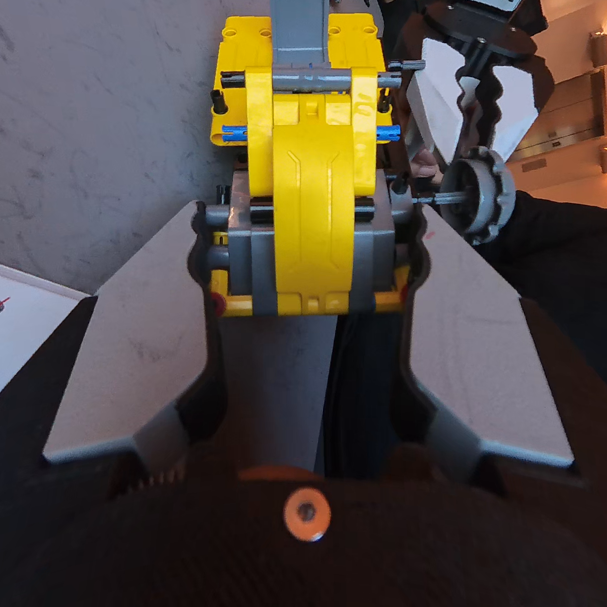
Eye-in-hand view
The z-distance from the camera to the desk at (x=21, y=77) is 10 cm.
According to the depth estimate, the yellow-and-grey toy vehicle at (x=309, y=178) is 11 cm from the camera.
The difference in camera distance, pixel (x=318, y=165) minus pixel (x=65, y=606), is 6 cm.
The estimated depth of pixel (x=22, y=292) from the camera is 10 cm.
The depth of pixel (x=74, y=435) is 7 cm.
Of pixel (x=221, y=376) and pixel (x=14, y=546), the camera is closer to pixel (x=14, y=546).
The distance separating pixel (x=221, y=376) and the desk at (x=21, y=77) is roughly 10 cm.
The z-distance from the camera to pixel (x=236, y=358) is 16 cm.
